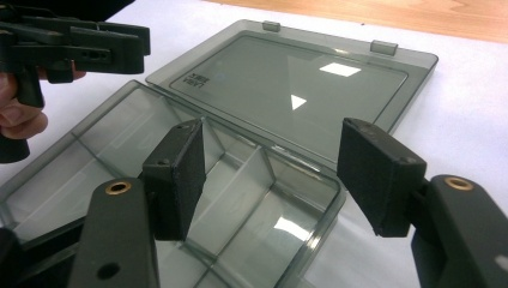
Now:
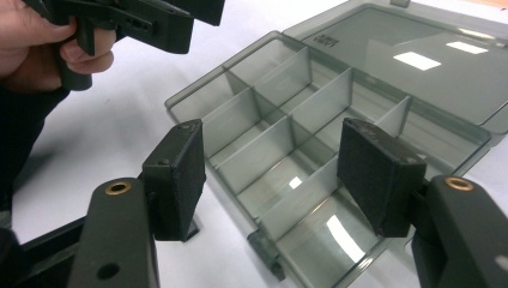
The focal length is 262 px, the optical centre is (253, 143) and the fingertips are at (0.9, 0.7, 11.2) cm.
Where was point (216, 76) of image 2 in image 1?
[65, 146]
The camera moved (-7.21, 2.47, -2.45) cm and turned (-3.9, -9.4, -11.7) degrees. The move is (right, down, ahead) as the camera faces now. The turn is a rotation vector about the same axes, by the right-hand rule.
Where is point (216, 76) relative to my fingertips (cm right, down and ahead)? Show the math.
In image 1: (65, 146)
Lens distortion: small
With the camera's turn undone = (65, 146) rotated by (3.9, 9.4, 11.7) degrees = (127, 98)
Parallax in x = 127 - 216 = -89 px
Pixels from centre = 127 - 253 = -126 px
Depth = (focal length * move right - pixels from centre * move ahead) / parallax = (262 * (-7.21) - (-126) * (-2.45)) / (-89) = (-1889.02 - 308.7) / (-89) = -2197.72 / (-89) = 24.7 cm
Right of the camera = (x - centre x) * depth / focal length = (216 - 253) * 24.7 / 262 = -3.5 cm
Down from the camera = (y - centre y) * depth / focal length = (76 - 143) * 24.7 / 262 = -6.3 cm
Offset = (right, down, depth) - fingertips = (-3.5, -6.3, 24.7) - (0.9, 0.7, 11.2) = (-4.4, -7.0, 13.5) cm
Would closing now pinch that exact spot? no
